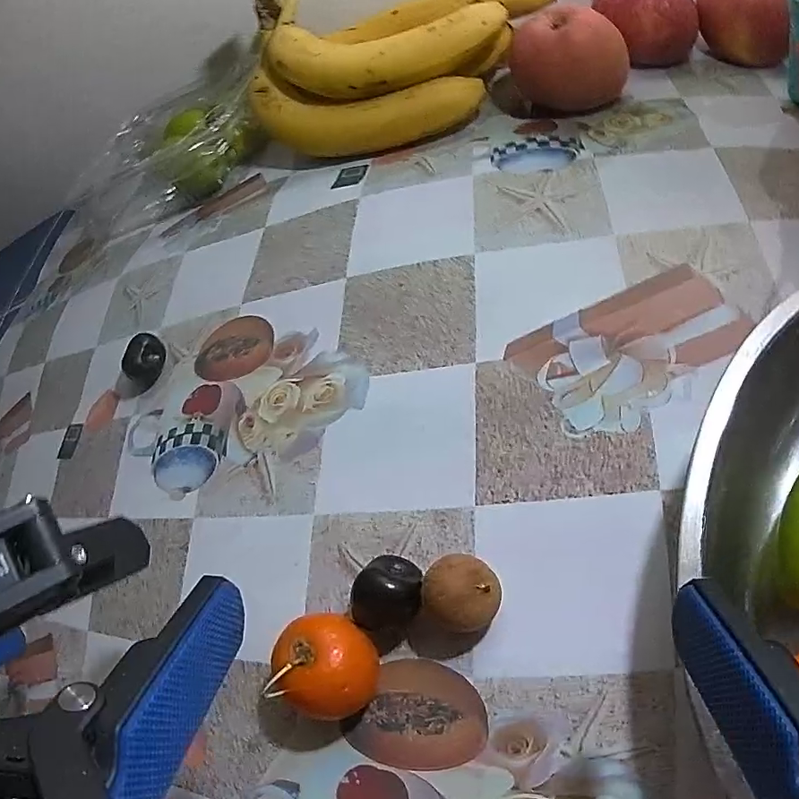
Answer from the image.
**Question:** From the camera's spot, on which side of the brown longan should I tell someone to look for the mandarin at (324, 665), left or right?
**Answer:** left

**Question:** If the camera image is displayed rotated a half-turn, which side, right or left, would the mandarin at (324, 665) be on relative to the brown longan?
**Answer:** right

